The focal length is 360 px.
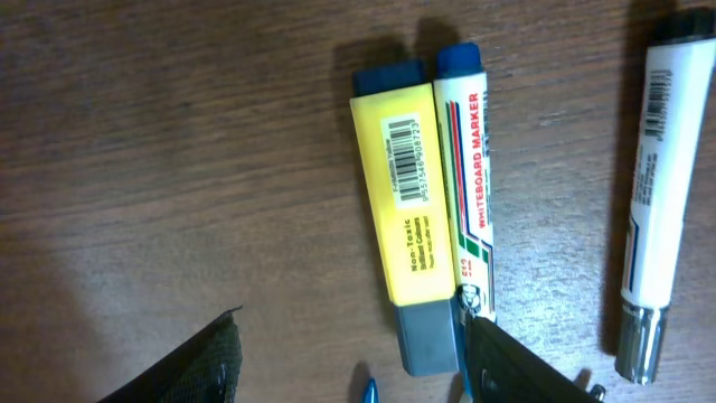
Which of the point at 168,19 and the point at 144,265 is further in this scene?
the point at 144,265

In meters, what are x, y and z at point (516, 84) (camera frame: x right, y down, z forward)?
(0.055, -0.040, 0.123)

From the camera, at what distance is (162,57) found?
0.122 metres

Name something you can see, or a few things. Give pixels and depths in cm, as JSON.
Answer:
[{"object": "blue whiteboard marker", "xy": [464, 168], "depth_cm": 11.7}, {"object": "black-capped marker", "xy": [656, 178], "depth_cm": 12.0}, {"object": "yellow highlighter", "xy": [408, 224], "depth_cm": 12.3}]

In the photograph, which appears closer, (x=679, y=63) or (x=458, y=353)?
(x=679, y=63)

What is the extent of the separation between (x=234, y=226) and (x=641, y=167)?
148 millimetres

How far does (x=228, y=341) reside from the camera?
86 millimetres

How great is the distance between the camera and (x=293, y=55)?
0.397ft

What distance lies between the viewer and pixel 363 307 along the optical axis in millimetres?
155

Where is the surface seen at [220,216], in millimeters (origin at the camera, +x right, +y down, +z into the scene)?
(-52, 6, 142)

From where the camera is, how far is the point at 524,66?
0.399 feet

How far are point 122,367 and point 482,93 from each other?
194mm

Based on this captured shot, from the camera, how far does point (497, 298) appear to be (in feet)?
0.498

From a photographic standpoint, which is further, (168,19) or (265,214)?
(265,214)

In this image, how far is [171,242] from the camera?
14.6 centimetres

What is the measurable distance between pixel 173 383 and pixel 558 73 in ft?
0.454

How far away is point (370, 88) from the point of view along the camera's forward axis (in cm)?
11.2

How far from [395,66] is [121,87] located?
95 millimetres
